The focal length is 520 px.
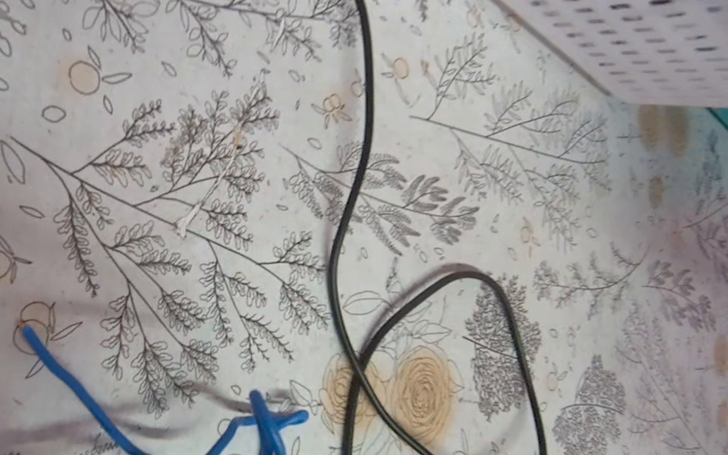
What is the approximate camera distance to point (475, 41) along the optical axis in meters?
0.27

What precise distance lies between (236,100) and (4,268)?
0.09 metres

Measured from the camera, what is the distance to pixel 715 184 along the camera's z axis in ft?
1.54

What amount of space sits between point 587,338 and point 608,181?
0.09 meters

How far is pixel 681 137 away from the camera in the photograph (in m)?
0.43

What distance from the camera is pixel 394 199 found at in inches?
8.84

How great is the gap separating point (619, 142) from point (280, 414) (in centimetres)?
27.3

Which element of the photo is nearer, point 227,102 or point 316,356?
point 227,102

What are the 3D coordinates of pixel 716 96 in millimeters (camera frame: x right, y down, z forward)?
(156, -57, 310)

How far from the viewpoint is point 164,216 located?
150 mm

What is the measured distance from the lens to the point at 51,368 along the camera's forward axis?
123 millimetres

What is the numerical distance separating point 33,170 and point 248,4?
92 mm

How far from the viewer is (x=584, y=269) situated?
13.03 inches

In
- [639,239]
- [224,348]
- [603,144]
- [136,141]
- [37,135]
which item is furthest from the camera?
[639,239]

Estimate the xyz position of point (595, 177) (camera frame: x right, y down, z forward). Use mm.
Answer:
(119, -25, 344)

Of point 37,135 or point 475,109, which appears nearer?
point 37,135

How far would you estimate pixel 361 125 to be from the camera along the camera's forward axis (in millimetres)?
213

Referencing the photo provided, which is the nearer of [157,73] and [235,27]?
[157,73]

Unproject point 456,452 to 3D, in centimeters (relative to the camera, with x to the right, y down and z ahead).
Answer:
(3.6, 9.1, 24.6)

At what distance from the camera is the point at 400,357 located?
0.733 ft

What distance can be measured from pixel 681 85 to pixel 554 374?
0.467 feet

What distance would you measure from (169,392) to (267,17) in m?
0.12

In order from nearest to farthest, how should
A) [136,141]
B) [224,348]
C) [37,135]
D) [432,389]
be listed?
1. [37,135]
2. [136,141]
3. [224,348]
4. [432,389]
